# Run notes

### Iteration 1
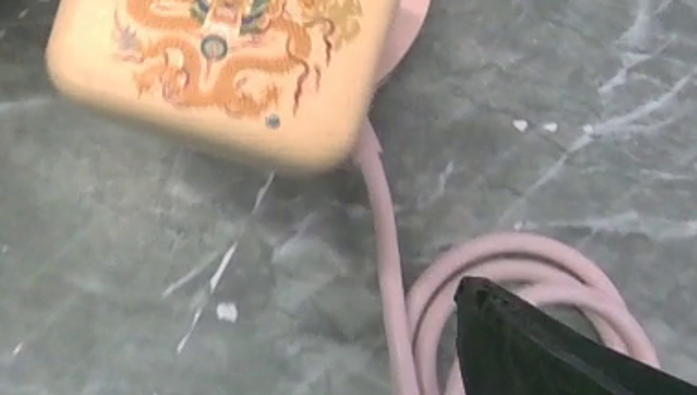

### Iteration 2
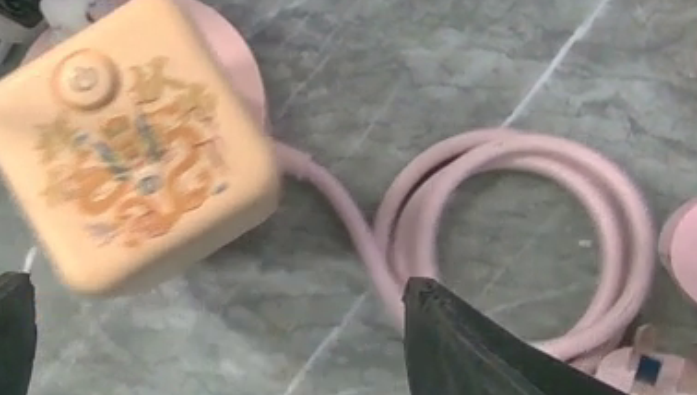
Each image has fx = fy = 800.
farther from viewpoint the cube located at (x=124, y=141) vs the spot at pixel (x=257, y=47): the spot at pixel (x=257, y=47)
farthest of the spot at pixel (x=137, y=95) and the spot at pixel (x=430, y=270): the spot at pixel (x=430, y=270)
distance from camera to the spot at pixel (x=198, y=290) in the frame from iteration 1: 0.27 metres
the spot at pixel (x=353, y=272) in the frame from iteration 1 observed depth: 0.28 metres
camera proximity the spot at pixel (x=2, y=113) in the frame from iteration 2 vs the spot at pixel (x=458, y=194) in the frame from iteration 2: the spot at pixel (x=2, y=113) in the frame from iteration 2
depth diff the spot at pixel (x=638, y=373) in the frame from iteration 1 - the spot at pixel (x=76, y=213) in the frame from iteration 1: -0.17 metres
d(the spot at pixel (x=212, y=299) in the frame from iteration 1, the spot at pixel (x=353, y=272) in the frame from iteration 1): 0.05 metres
